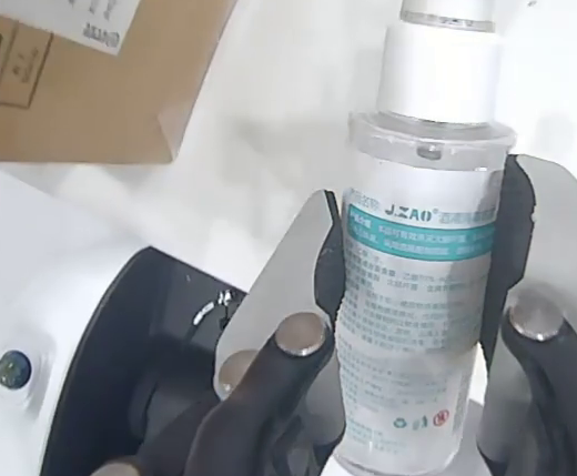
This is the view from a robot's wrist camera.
<question>Which of these is closer to the viewer: the white-capped spray bottle at 445,4 or point 556,87?</question>
<answer>white-capped spray bottle at 445,4</answer>
<question>How far is point 36,150 from where the picture was taken? Use metres. A rough figure will do.</question>
<answer>0.24</answer>
<question>please estimate depth for point 448,194
Use metres. A rough figure will do.</question>
<answer>0.10</answer>
<question>Report the depth value at point 445,153. Use metres. A rough figure will do.</question>
<answer>0.10</answer>
<question>From the viewpoint of this shot, is point 366,26 under 0.16 metres away? (Y/N)</question>
<answer>N</answer>
<question>Can you tell how far point 408,46 is from the camera? Use metres. A rough figure will do.</question>
<answer>0.10</answer>
